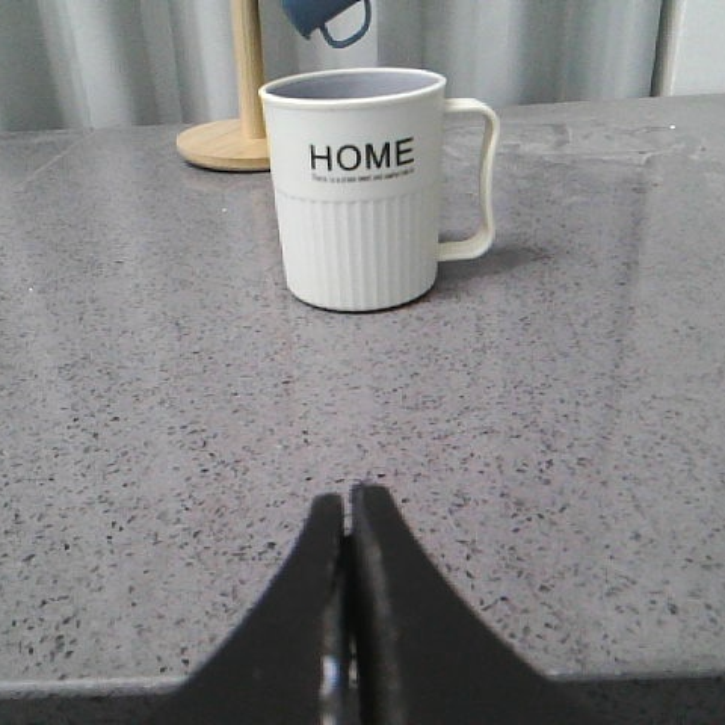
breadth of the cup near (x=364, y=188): 105 millimeters.
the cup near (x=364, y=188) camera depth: 318 millimeters.
